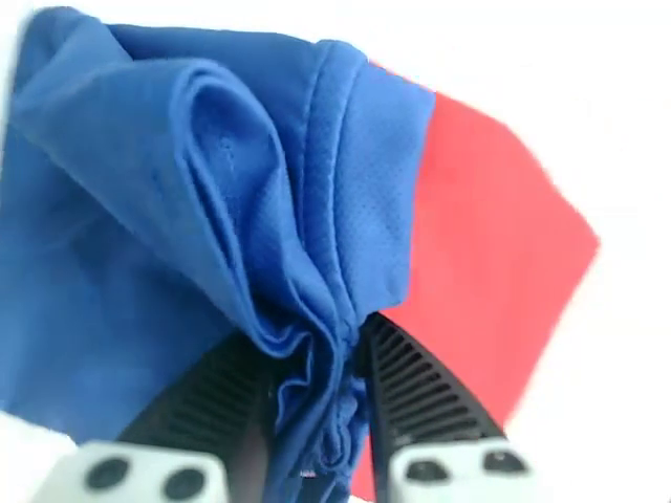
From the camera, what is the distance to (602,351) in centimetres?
25.9

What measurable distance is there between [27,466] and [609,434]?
0.952ft

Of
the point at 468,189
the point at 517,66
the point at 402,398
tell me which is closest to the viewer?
the point at 402,398

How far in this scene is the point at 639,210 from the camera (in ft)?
0.84

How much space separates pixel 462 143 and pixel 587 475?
0.669 ft

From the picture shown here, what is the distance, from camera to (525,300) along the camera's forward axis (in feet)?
0.64

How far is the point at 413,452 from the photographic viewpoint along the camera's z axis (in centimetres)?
7.8

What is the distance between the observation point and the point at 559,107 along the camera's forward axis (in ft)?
0.78

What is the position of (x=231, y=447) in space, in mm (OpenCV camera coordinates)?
(-20, 34, 83)

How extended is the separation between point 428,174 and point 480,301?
5.5 cm

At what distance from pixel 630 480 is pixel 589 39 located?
244 mm

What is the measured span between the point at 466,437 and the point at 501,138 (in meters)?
0.14

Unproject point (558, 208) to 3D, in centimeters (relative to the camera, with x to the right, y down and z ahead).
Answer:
(8.9, -1.8, 19.9)

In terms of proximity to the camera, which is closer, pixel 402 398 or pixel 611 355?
pixel 402 398

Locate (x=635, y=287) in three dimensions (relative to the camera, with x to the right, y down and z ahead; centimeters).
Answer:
(15.8, 2.0, 26.0)

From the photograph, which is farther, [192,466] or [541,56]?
[541,56]

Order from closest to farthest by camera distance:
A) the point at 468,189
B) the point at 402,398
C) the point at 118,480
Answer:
the point at 118,480 → the point at 402,398 → the point at 468,189

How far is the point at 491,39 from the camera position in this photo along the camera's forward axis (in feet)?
0.74

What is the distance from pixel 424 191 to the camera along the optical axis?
18.5 centimetres

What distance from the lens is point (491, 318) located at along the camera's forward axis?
19.2 centimetres

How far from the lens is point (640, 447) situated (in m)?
0.27

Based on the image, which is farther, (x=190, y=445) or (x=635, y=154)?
(x=635, y=154)

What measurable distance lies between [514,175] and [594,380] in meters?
0.14
